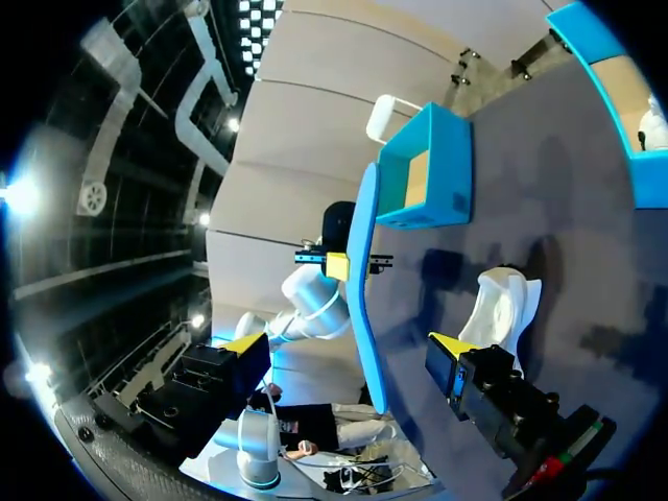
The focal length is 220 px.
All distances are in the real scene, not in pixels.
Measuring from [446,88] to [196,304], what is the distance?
306.46 inches

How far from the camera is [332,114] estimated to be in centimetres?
165.1

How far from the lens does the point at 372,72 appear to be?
1.468 m

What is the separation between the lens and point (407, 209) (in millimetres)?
510

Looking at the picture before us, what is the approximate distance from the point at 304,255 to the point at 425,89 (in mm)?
2217

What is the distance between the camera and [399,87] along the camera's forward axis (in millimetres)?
1568

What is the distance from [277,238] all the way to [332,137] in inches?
39.68

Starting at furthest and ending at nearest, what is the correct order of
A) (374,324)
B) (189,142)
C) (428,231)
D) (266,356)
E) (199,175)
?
(199,175), (189,142), (374,324), (428,231), (266,356)

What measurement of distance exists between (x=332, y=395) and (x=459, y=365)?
2563mm

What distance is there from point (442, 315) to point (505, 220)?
0.286 metres

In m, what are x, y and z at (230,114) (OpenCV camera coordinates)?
(-3.187, -3.822, 4.345)

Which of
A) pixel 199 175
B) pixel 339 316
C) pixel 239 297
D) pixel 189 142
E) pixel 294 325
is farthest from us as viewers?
pixel 199 175

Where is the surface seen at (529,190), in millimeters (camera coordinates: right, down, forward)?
(349, -128, 304)

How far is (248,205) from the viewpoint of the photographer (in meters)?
1.637

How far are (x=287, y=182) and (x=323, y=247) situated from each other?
5.436 ft

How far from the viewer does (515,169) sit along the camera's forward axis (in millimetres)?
338

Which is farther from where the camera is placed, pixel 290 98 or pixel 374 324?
pixel 290 98

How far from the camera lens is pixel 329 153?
1796 mm

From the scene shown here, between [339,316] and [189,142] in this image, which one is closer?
[339,316]

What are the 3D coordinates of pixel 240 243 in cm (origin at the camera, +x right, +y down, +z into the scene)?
(-86.4, -10.4, 160.2)

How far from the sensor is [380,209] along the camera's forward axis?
0.796 metres

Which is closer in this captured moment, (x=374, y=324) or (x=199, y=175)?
(x=374, y=324)

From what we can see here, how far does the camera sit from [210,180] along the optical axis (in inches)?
197.18
